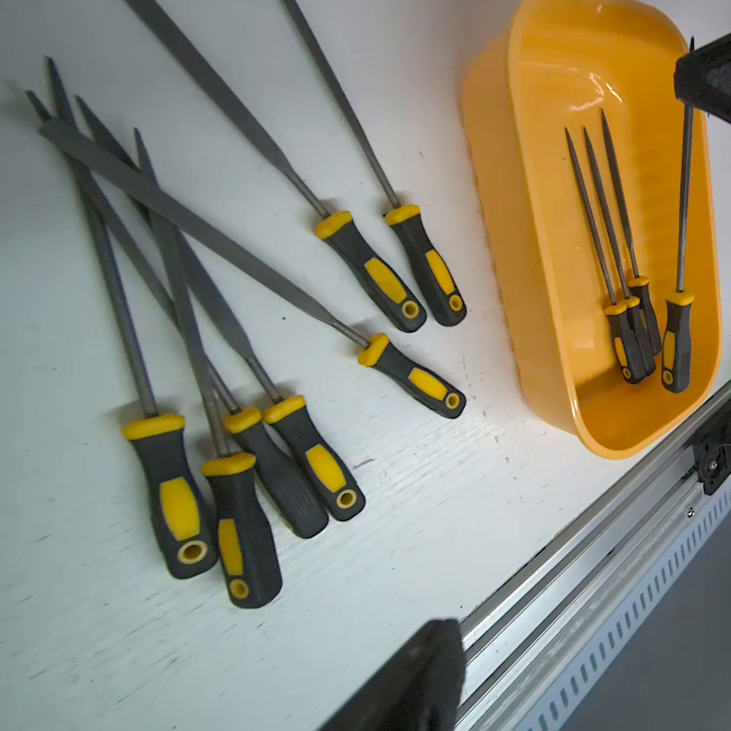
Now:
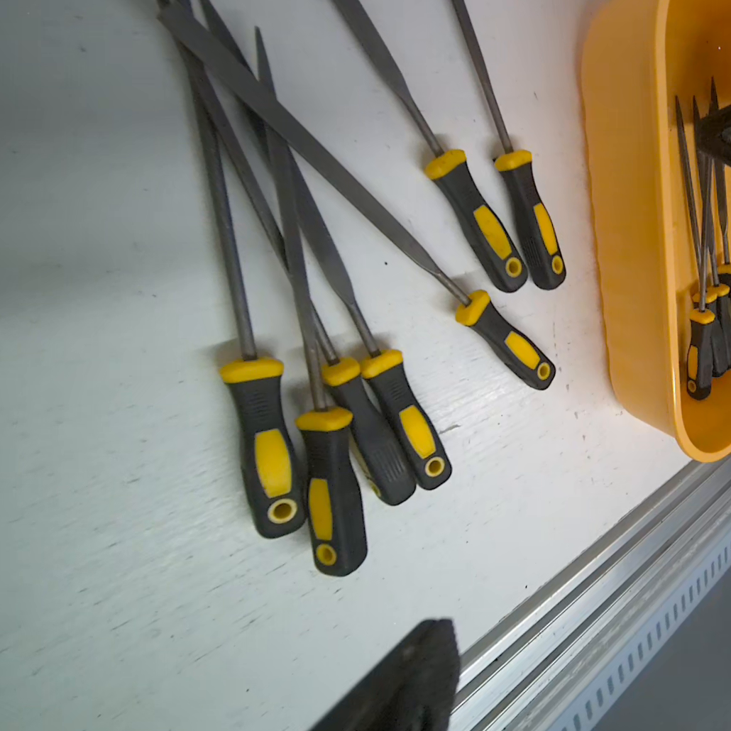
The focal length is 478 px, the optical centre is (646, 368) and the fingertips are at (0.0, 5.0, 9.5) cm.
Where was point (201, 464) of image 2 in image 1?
[111, 517]
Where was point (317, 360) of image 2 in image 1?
[217, 411]
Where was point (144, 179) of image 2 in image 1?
[38, 269]
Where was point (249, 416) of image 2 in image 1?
[153, 468]
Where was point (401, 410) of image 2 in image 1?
[307, 449]
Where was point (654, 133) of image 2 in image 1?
[521, 164]
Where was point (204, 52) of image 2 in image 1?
[86, 157]
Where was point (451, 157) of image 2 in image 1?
[337, 218]
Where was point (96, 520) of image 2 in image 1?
[8, 577]
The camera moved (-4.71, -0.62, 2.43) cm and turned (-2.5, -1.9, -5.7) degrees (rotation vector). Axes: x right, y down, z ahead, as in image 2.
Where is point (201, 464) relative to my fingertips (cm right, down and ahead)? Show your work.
Same point in image 1: (111, 517)
Lens distortion: small
Corrected for the turn = (111, 517) rotated by (2.5, 1.9, 5.7) degrees = (140, 439)
Disparity in x = 140 - 201 = -61 px
Pixels from centre = 140 - 646 = -506 px
Depth = (focal length * move right - pixels from centre * move ahead) / disparity = (478 * (-4.71) - (-506) * 2.43) / (-61) = (-2251.38 - (-1229.58)) / (-61) = -1021.8 / (-61) = 16.8 cm
Right of the camera ≈ -15.7 cm
Down from the camera ≈ 3.2 cm
Offset = (right, down, depth) - fingertips = (-15.7, 3.2, 16.8) - (0.0, 5.0, 9.5) = (-15.7, -1.8, 7.3) cm
Is that point where the fingertips would close? no
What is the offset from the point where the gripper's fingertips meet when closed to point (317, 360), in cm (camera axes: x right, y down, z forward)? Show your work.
Same point in image 1: (217, 411)
Lens distortion: small
Corrected for the turn = (217, 411) rotated by (2.5, 1.9, 5.7) degrees = (244, 348)
Disparity in x = 244 - 317 = -73 px
Pixels from centre = 244 - 646 = -402 px
Depth = (focal length * move right - pixels from centre * move ahead) / disparity = (478 * (-4.71) - (-402) * 2.43) / (-73) = (-2251.38 - (-976.86)) / (-73) = -1274.52 / (-73) = 17.5 cm
Right of the camera = (x - centre x) * depth / focal length = (317 - 646) * 17.5 / 478 = -12.0 cm
Down from the camera = (y - centre y) * depth / focal length = (360 - 368) * 17.5 / 478 = -0.3 cm
Offset = (right, down, depth) - fingertips = (-12.0, -0.3, 17.5) - (0.0, 5.0, 9.5) = (-12.0, -5.3, 8.0) cm
Is that point where the fingertips would close? no
